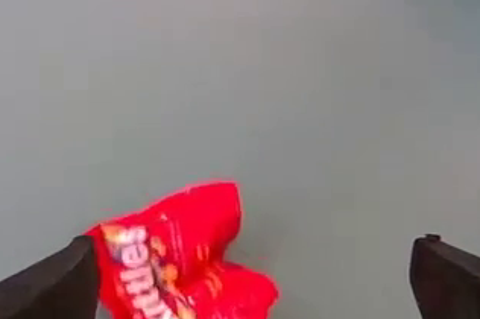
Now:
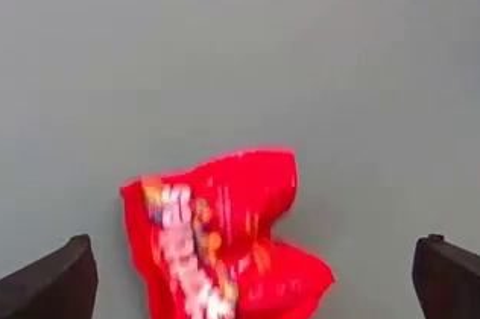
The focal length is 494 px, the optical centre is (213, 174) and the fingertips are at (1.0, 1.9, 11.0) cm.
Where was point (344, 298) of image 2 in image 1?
[290, 312]
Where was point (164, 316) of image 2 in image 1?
out of view
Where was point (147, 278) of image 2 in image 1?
[113, 312]
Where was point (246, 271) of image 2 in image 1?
[201, 296]
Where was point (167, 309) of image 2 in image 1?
out of view
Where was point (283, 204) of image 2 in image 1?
[230, 231]
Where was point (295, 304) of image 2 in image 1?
out of view
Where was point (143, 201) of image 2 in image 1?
[104, 243]
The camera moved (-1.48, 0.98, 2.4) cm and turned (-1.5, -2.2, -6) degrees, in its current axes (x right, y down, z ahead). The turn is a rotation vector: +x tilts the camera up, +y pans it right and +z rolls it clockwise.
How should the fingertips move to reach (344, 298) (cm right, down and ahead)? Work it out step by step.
In image 1: (290, 312)
Lens distortion: small
Corrected for the turn = (290, 312) rotated by (1.5, 2.2, 6) degrees = (295, 307)
Shift in x = 295 − 344 = -49 px
Pixels from centre = 295 − 213 = 82 px
Depth = (focal length × move right − pixels from centre × move ahead) / shift = (494 × (-1.48) − 82 × 2.4) / (-49) = (-731.12 − 196.8) / (-49) = -927.92 / (-49) = 18.9 cm
Right of the camera = (x − centre x) × depth / focal length = (344 − 213) × 18.9 / 494 = 5.0 cm
Down from the camera = (y − centre y) × depth / focal length = (298 − 174) × 18.9 / 494 = 4.7 cm
Offset = (right, down, depth) − fingertips = (5.0, 4.7, 18.9) − (1.0, 1.9, 11.0) = (4.0, 2.8, 7.9) cm
Between the fingers? no
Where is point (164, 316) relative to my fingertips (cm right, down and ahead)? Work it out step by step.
In image 1: out of view, so can't triangulate
Depth ≈ 15.4 cm
Right of the camera = (x − centre x) × depth / focal length = (164 − 213) × 15.4 / 494 = -1.5 cm
Down from the camera = (y − centre y) × depth / focal length = (316 − 174) × 15.4 / 494 = 4.4 cm
Offset = (right, down, depth) − fingertips = (-1.5, 4.4, 15.4) − (1.0, 1.9, 11.0) = (-2.5, 2.5, 4.4) cm
Between the fingers? no
